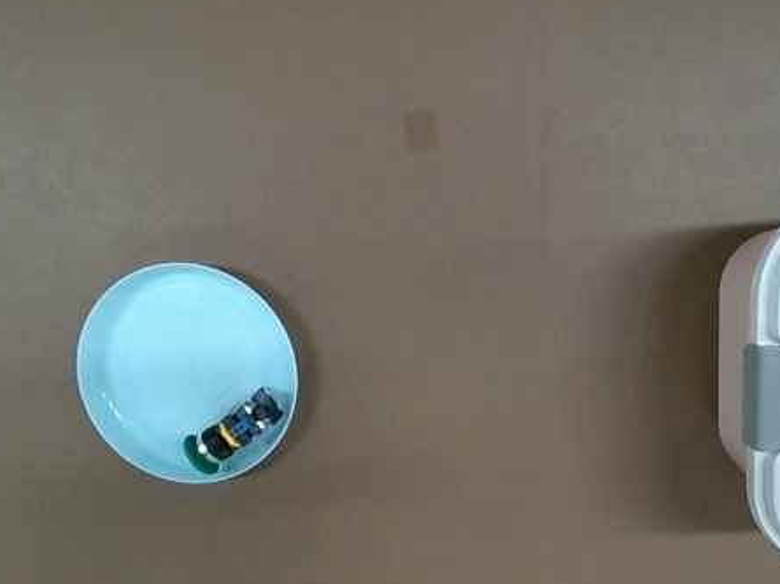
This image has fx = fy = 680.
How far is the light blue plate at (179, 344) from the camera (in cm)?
56.6
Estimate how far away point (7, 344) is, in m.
0.576
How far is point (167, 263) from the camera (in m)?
0.538
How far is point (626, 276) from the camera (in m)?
0.543
